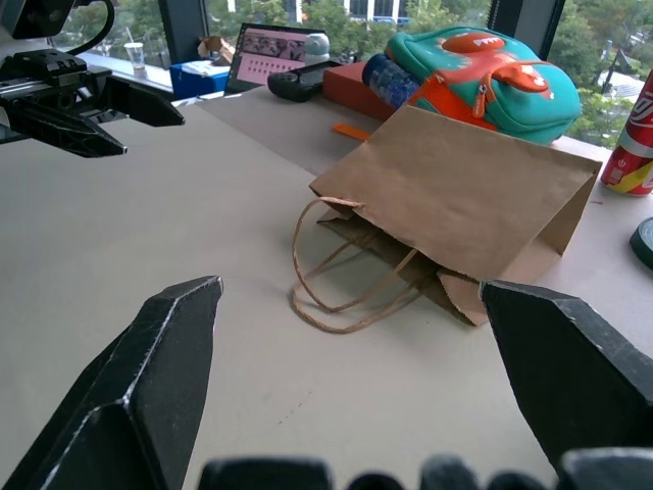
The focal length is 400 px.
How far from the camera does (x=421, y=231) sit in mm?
333

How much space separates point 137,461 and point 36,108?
29.5 cm

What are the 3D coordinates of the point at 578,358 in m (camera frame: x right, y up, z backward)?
(0.045, -0.020, -0.070)

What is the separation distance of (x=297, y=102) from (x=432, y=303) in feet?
1.692

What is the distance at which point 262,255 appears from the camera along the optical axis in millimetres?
379

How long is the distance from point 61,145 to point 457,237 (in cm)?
29.7

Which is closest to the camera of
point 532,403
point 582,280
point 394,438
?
point 532,403

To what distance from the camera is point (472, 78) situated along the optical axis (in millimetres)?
473

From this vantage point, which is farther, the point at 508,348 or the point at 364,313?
the point at 364,313

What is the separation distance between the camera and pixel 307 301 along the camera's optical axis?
0.332 meters

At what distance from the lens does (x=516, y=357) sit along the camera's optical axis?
88mm

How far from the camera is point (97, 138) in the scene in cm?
27.3

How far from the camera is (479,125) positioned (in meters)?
0.455

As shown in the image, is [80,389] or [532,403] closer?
[80,389]

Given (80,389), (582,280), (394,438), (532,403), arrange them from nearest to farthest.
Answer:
1. (80,389)
2. (532,403)
3. (394,438)
4. (582,280)

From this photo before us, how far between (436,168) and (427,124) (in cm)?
6.5

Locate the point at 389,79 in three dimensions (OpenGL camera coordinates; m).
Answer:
(0.090, 0.218, -0.522)

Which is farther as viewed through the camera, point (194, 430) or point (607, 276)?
point (607, 276)

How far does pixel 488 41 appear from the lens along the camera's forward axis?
545 mm

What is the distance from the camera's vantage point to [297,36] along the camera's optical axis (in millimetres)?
1062

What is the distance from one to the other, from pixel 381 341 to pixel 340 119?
445 millimetres

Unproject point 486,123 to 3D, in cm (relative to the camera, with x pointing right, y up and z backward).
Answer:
(18.8, 14.0, -45.5)

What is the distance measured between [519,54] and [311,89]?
0.331m
